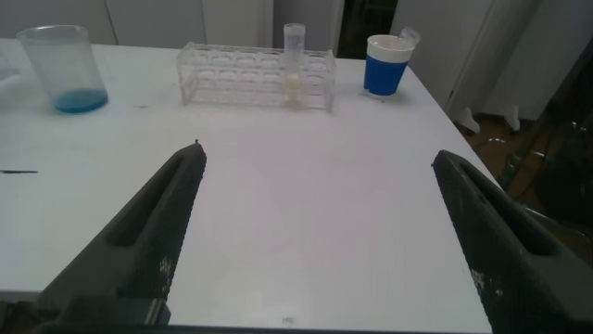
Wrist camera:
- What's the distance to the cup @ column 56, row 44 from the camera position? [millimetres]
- It's roughly 381 mm from the lens.
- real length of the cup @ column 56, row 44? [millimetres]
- around 122 mm
